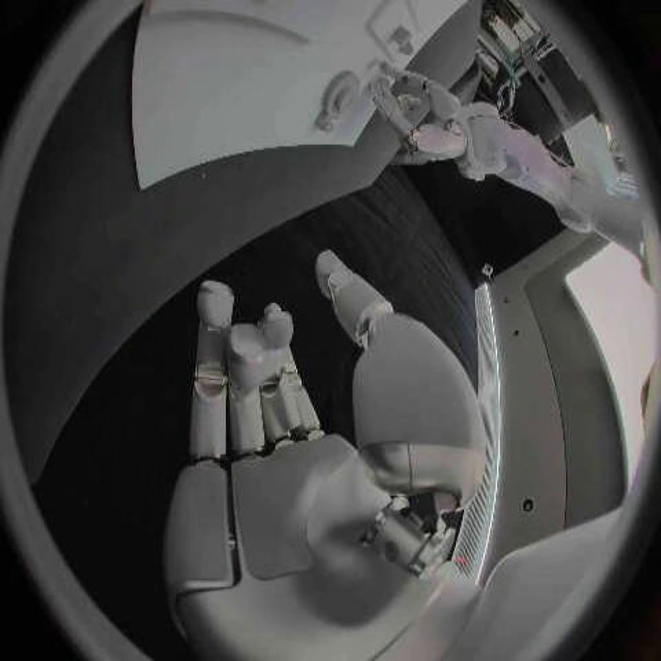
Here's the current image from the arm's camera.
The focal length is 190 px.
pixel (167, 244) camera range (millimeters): 164
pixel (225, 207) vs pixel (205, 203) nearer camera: pixel (205, 203)
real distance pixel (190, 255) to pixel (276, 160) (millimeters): 164
